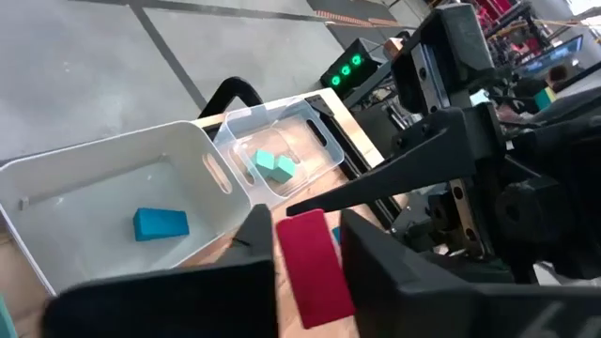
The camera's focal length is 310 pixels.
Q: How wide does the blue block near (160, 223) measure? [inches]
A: Something like 1.3 inches.
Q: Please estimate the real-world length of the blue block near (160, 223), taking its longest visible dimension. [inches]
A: I'd put the blue block near (160, 223) at 2.3 inches.
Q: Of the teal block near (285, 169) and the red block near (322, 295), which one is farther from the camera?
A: It would be the teal block.
